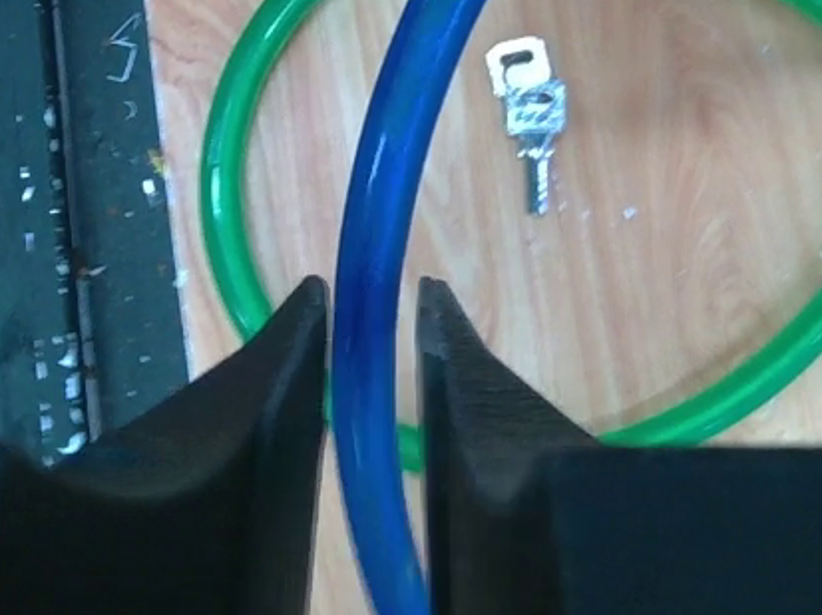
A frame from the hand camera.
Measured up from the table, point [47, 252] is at 0 centimeters.
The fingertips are 11 centimeters off the table.
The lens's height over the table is 26 centimeters.
